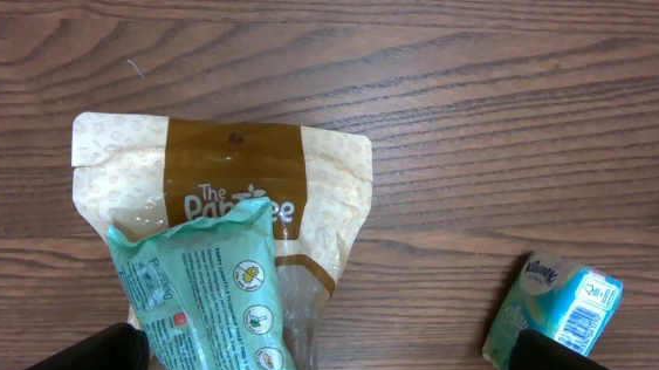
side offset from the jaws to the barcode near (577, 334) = 12.8 centimeters to the right
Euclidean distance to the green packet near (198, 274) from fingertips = 8.2 centimeters
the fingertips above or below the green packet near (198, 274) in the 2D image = below
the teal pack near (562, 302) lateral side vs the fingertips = right
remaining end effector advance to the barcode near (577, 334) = 7.4 centimeters
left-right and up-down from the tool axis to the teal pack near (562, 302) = 12.2 centimeters to the right / 5.5 centimeters down
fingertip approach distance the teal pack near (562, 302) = 8.3 centimeters
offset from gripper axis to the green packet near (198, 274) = 5.2 centimeters to the left / 2.1 centimeters down
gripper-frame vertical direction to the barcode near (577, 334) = down
